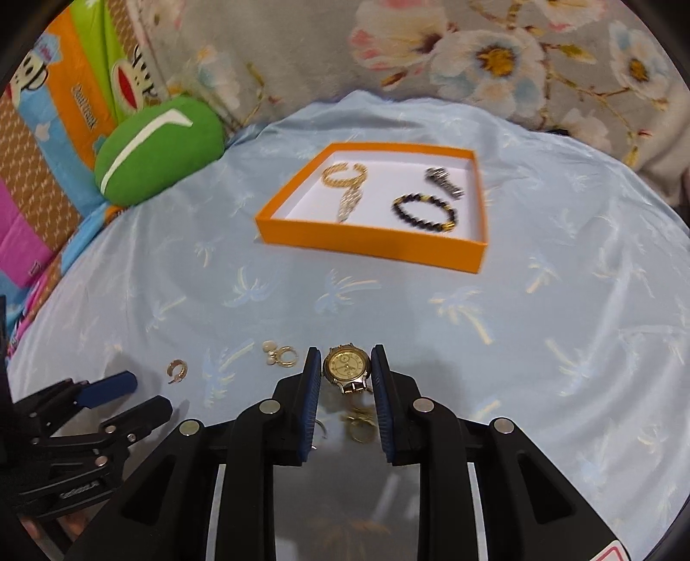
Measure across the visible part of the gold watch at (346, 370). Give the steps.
Real size ≈ 2.3 cm
Edges: (342, 345), (350, 392)
Size in the image = sqrt((350 - 342)^2 + (392 - 345)^2) = 48 px
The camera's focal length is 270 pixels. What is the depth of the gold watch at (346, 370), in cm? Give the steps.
Distance = focal length * real size / size in the image = 270 * 2.3 / 48 = 12.9 cm
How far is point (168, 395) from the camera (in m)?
0.16
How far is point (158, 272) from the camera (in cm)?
25.8
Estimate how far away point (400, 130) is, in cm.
36.7
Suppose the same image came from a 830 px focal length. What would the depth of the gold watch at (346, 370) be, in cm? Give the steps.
Distance = focal length * real size / size in the image = 830 * 2.3 / 48 = 39.8 cm
